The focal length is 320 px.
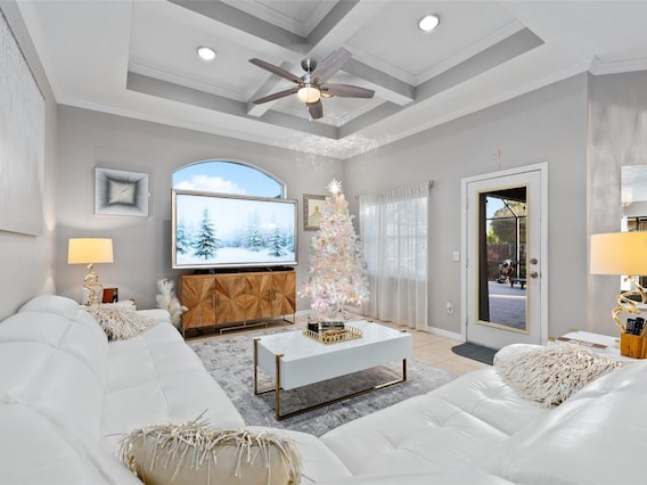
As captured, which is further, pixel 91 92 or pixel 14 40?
pixel 91 92

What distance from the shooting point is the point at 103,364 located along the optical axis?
1.65m

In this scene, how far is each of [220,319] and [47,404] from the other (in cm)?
333

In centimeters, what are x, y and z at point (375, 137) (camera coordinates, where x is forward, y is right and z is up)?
(486, 79, 161)

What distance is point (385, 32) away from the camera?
294cm

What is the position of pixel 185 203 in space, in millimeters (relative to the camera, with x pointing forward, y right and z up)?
(4046, -1782, 505)

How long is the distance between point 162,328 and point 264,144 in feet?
10.9

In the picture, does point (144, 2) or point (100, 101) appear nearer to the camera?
point (144, 2)

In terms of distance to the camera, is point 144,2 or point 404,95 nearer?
point 144,2

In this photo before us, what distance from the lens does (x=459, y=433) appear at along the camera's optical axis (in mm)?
1296

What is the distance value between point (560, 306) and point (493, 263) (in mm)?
773

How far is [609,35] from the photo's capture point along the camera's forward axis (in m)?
2.55

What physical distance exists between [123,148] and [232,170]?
145cm

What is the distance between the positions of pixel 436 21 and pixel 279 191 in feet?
10.4

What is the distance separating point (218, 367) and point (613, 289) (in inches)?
146

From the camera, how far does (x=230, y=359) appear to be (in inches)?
127

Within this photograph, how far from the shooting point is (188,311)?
3944 mm

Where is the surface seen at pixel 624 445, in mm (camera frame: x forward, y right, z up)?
(568, 534, -361)

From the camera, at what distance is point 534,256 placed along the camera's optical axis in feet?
10.8

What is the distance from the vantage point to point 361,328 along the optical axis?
300 cm

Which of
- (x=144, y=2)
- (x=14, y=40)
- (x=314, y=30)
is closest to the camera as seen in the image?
(x=14, y=40)

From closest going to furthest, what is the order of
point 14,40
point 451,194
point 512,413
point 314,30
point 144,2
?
point 512,413 < point 14,40 < point 144,2 < point 314,30 < point 451,194

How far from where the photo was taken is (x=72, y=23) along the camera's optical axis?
2320mm
